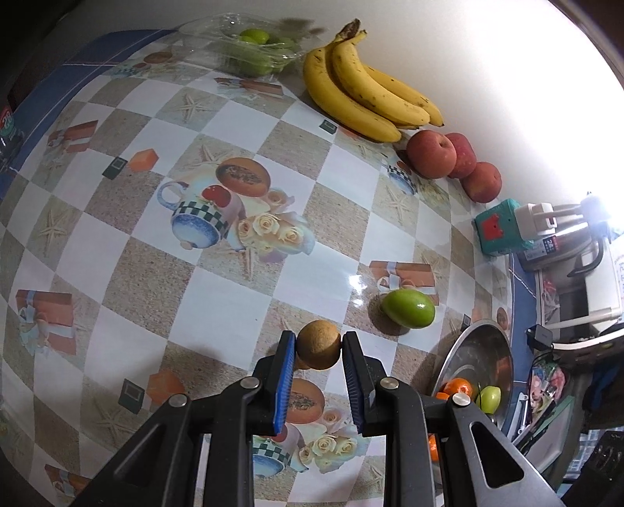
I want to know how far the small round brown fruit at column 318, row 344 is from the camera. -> 0.12 m.
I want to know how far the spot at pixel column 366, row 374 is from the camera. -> 0.08 m.
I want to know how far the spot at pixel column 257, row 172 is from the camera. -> 0.21 m.
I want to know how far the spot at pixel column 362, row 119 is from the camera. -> 0.25 m.
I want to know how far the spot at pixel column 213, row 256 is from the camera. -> 0.18 m.
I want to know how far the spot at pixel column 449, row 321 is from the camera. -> 0.26 m.
